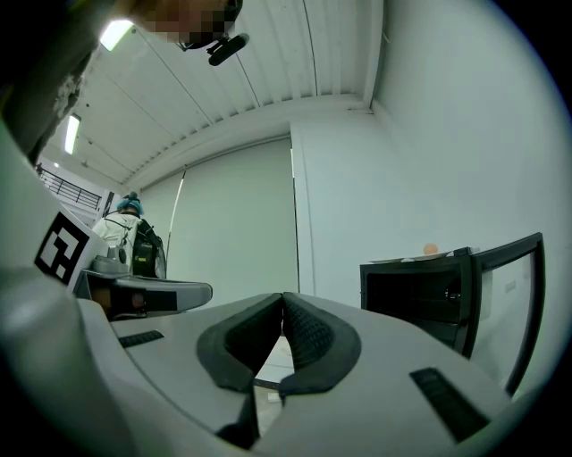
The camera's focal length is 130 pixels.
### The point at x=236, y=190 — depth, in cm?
Roughly 147.2 cm.

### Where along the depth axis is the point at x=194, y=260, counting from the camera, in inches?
It's about 53.0 in away.

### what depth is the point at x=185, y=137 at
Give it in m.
Approximately 1.740 m.

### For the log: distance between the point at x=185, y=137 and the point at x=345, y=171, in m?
They're about 2.571 m apart.

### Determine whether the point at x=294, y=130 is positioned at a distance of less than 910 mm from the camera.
No

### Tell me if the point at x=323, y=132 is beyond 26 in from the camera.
Yes

